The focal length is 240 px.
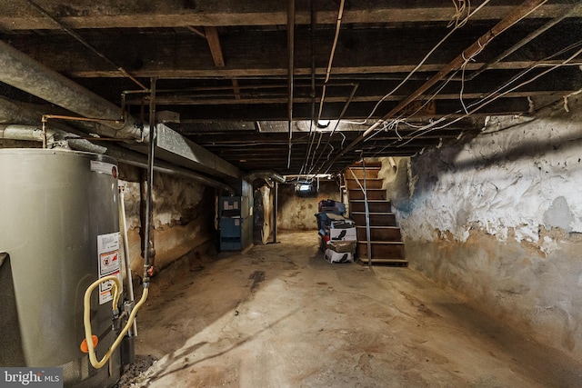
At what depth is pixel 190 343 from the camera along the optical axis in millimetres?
1836

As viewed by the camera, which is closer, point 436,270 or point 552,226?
point 552,226

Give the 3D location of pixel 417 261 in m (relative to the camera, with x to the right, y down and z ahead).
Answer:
(1.97, 1.04, 3.71)

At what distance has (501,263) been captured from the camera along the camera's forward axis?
220cm

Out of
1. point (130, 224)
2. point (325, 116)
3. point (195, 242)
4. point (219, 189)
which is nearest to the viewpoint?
point (325, 116)

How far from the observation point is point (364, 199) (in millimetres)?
4918

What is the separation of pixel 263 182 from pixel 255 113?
498cm

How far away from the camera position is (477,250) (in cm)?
249

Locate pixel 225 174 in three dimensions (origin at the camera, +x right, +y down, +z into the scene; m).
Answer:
(-1.19, -0.36, 4.32)

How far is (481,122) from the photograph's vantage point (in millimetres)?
2373

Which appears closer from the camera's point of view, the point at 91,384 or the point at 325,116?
the point at 91,384

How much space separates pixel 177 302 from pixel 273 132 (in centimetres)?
210

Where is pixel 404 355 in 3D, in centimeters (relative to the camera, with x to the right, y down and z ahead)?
(80, 114, 168)

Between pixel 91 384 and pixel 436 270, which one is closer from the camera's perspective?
pixel 91 384

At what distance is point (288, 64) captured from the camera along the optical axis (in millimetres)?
1214

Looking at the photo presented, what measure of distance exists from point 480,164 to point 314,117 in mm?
1877

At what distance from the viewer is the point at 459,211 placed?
2.79 m

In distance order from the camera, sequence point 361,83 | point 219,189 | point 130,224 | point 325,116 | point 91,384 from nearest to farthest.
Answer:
1. point 91,384
2. point 361,83
3. point 325,116
4. point 130,224
5. point 219,189

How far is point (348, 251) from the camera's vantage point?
421 centimetres

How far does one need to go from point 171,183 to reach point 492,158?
4010 mm

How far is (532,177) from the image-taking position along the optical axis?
1.92 metres

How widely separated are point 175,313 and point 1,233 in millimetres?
1611

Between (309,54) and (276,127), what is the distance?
1.22 meters
